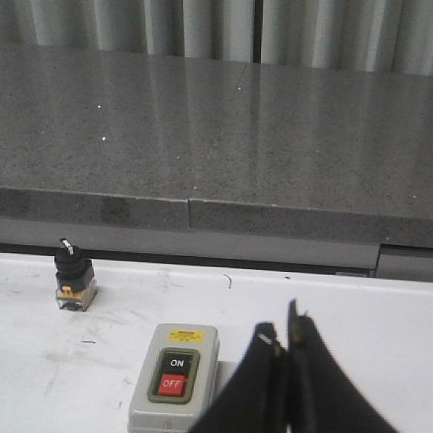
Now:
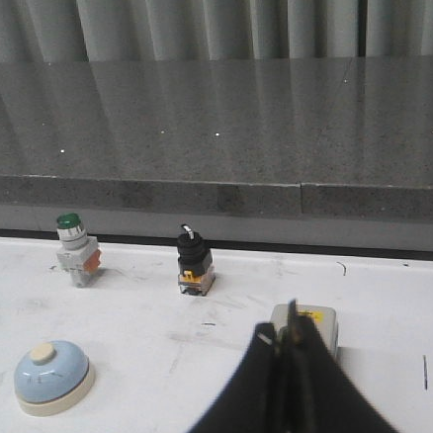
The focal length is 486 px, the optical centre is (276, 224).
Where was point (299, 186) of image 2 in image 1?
[186, 201]
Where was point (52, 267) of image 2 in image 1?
out of view
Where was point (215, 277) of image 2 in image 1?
[96, 291]
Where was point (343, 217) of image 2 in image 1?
[230, 233]
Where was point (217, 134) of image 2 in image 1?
[104, 139]
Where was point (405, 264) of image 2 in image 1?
[287, 277]
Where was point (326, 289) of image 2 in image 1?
[211, 302]
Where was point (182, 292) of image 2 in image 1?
[60, 307]
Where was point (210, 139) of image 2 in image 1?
[95, 144]
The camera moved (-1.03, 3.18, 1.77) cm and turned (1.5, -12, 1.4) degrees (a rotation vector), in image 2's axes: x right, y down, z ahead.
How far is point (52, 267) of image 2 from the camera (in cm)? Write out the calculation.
In image 1: out of view, so can't triangulate
Estimated depth ≈ 59.0 cm
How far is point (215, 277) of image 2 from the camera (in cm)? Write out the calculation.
In image 1: (96, 291)
Lens distortion: small
Without the rotation = (96, 291) rotated by (-1.5, 12, -1.4) degrees = (206, 303)
Parallax in y = 303 − 277 = 26 px
Pixels from centre = 303 − 224 = 79 px
Depth = (focal length × move down − pixels from centre × move ahead) ÷ parallax = (486 × 3.18 − 79 × 1.77) ÷ 26 = (1545.48 − 139.83) ÷ 26 = 1405.65 ÷ 26 = 54.1 cm
